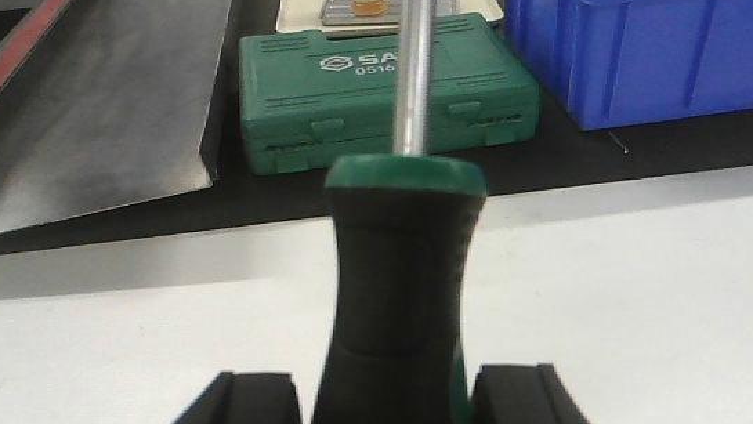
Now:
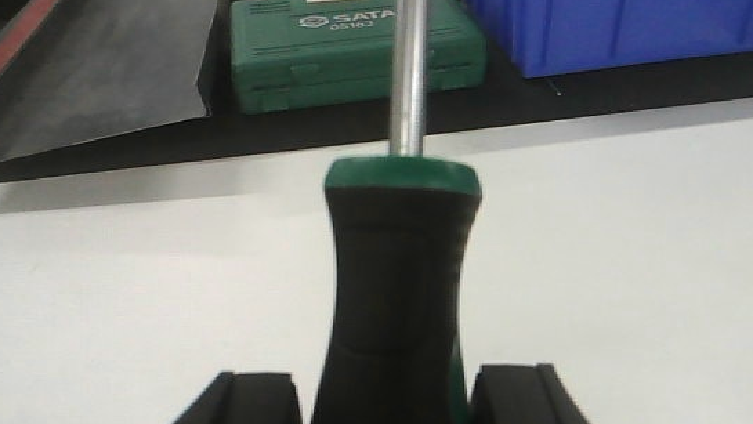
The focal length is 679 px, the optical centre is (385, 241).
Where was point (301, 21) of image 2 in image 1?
[322, 63]
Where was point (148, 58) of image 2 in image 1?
[145, 103]
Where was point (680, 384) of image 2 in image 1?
out of view
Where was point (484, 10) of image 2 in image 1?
[528, 45]
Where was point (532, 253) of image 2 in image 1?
[616, 371]
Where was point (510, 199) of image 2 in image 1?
[578, 290]
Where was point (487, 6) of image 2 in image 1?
[532, 41]
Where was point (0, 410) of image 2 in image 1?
out of view
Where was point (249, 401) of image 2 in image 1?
on the gripper
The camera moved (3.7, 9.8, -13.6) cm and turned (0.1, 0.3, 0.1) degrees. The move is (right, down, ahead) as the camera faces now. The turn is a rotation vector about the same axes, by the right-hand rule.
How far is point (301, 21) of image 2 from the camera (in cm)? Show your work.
In image 1: (322, 63)
Lens distortion: small
With the camera's turn undone = (322, 63) rotated by (-0.1, -0.3, -0.1) degrees = (318, 64)
Disparity in y = 64 − 21 = 43 px
Pixels from centre = 64 − 241 = -177 px
Depth = (focal length × move down − pixels from centre × move ahead) ÷ disparity = (679 × 9.8 − (-177) × (-13.6)) ÷ 43 = (6654.2 − 2407.2) ÷ 43 = 4247 ÷ 43 = 98.8 cm
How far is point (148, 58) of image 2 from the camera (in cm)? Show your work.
In image 1: (145, 103)
Lens distortion: small
With the camera's turn undone = (145, 103) rotated by (-0.1, -0.3, -0.1) degrees = (141, 104)
Disparity in y = 104 − 58 = 46 px
Pixels from centre = 104 − 241 = -137 px
Depth = (focal length × move down − pixels from centre × move ahead) ÷ disparity = (679 × 9.8 − (-137) × (-13.6)) ÷ 46 = (6654.2 − 1863.2) ÷ 46 = 4791 ÷ 46 = 104.2 cm
